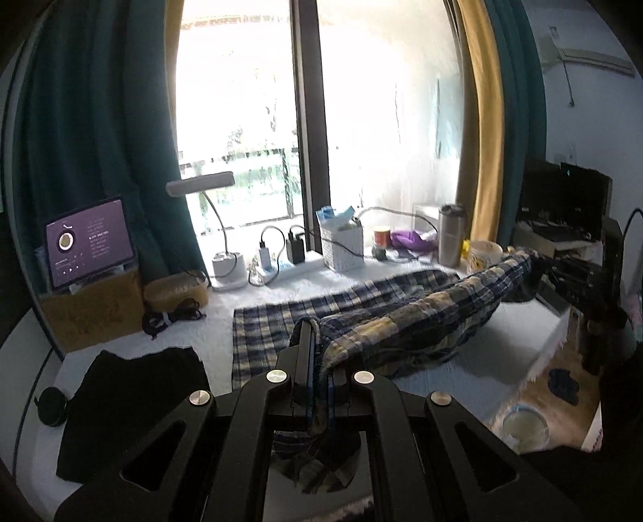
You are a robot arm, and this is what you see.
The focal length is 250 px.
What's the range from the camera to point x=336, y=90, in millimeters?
611 mm
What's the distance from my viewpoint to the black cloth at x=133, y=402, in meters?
0.254 m
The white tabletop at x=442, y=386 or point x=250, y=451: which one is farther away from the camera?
the white tabletop at x=442, y=386
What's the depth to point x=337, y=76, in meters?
0.592 m
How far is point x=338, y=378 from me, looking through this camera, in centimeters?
8.0 cm
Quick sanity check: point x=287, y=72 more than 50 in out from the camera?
no
